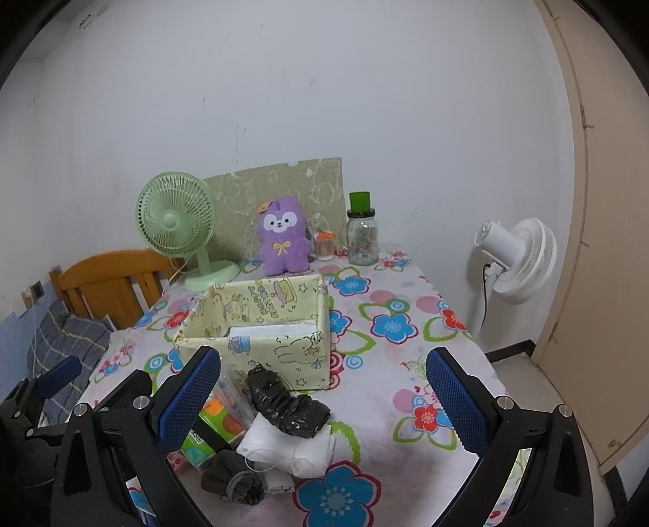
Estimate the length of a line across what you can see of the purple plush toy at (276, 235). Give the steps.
Physical span ≈ 12.7 cm
Edge pixels: (258, 238), (305, 232)
Span in the image = √((305 − 258)² + (238 − 232)²) = 47 px
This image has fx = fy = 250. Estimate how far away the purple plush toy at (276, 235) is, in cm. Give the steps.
Depth = focal length × physical span / span in the image = 250 × 12.7 / 47 = 67.6 cm
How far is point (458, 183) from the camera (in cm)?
68.1
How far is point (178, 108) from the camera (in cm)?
54.4
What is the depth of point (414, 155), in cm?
64.7
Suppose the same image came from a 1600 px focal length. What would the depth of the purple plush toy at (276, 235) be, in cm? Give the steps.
Depth = focal length × physical span / span in the image = 1600 × 12.7 / 47 = 432.3 cm
